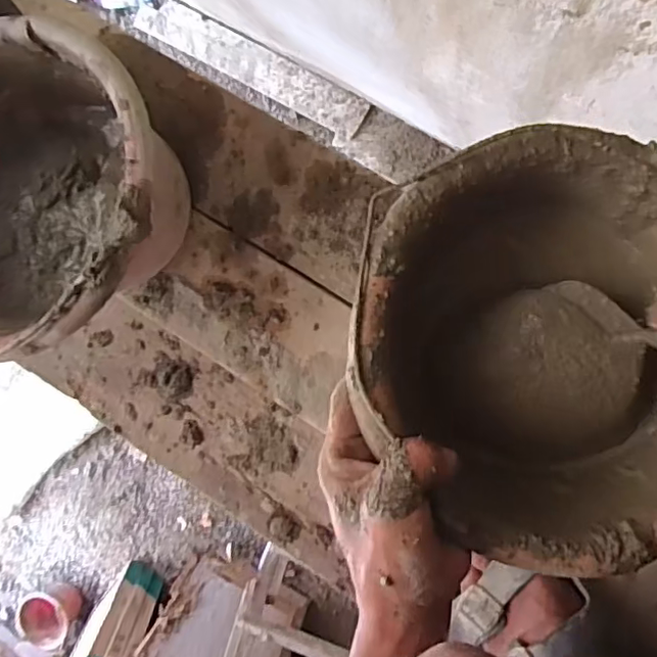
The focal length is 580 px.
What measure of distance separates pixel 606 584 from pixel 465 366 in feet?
0.801

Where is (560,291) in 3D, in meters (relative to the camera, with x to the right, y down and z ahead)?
(0.159, -0.027, 0.377)

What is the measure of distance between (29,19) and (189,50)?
241.6 centimetres

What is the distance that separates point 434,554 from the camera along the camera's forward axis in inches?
12.03

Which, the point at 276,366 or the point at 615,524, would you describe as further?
the point at 276,366

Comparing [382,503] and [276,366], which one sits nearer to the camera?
[382,503]

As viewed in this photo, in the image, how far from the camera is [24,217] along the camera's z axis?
0.534m

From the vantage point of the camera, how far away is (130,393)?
0.621 metres

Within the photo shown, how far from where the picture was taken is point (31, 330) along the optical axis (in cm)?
43.9

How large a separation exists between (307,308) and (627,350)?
0.290 metres

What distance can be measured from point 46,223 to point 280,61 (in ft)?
7.050

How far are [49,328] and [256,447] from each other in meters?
0.229

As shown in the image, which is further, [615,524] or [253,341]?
[253,341]

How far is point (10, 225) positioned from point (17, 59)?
0.463 ft

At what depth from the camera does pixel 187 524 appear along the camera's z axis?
280.9 cm

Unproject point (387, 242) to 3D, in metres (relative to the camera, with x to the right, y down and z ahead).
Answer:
(0.036, -0.052, 0.333)

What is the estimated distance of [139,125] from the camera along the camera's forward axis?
0.416m

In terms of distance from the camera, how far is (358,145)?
2380 mm

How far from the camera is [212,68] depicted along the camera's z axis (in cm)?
256.5

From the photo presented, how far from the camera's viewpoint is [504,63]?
3.218ft

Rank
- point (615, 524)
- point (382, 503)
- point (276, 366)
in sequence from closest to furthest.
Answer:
1. point (382, 503)
2. point (615, 524)
3. point (276, 366)

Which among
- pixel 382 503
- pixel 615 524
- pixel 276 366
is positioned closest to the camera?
pixel 382 503

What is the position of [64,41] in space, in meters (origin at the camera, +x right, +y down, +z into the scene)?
(-0.189, -0.211, 0.419)
